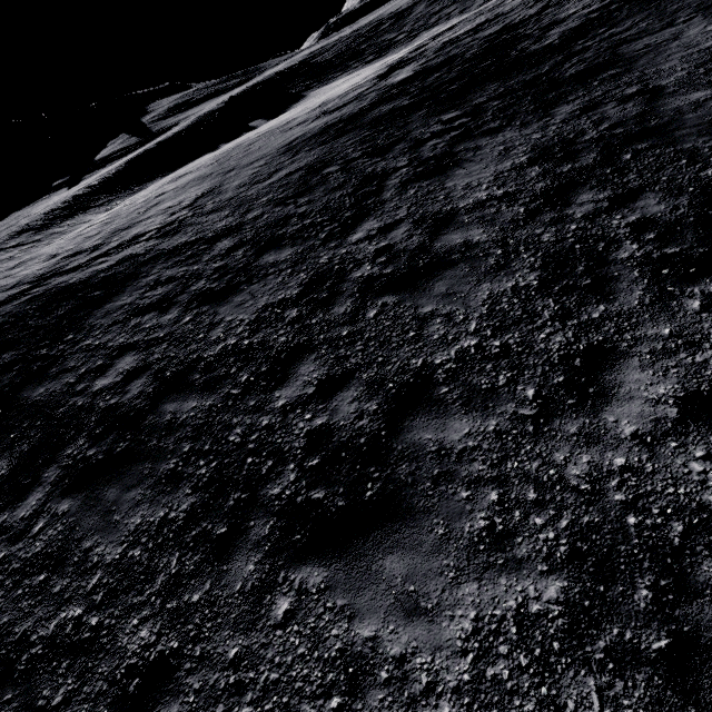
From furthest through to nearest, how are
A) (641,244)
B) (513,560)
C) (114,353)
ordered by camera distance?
(114,353), (641,244), (513,560)

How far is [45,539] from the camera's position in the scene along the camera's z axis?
4938 mm

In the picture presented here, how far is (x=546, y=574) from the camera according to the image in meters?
3.07

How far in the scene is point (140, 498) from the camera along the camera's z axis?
16.0 feet

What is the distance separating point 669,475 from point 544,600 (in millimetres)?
1634

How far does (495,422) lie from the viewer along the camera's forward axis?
4078 millimetres

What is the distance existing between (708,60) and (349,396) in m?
11.5

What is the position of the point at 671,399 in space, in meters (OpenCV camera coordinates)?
(3.27, 0.46, 3.70)

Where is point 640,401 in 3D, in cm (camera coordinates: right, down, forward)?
(302, 48, 378)

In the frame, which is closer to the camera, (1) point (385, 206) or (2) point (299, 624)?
(2) point (299, 624)

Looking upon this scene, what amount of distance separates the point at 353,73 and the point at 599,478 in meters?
34.3

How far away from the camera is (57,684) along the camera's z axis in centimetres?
372

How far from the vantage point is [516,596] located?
304cm

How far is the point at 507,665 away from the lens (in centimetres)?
279

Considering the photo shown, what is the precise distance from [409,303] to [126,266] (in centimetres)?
907

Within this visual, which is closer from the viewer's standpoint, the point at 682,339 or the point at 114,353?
the point at 682,339

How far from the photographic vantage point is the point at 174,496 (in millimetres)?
4727

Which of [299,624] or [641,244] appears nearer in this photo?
[299,624]

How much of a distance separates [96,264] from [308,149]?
8.08 metres

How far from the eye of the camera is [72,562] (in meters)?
4.57

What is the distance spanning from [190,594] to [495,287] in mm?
5624

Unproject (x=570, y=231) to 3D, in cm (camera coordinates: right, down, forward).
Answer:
(352, -204, 585)

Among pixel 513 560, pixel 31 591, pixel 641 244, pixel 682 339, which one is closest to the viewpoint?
pixel 513 560
